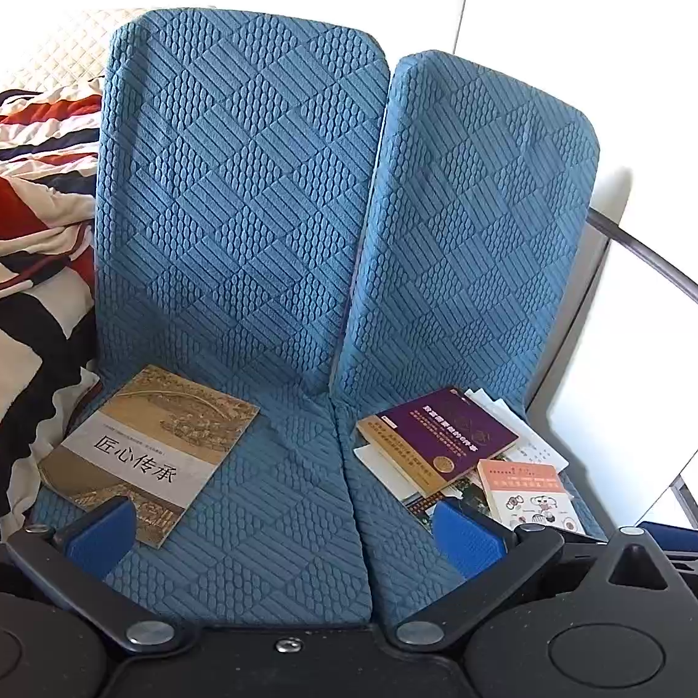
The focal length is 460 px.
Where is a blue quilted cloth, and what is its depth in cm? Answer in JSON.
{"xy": [239, 126], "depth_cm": 52.3}
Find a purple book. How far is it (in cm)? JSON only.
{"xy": [438, 435], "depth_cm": 67.1}
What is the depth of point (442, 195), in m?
0.570
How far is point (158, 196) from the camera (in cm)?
56.2
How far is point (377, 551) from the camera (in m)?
0.511
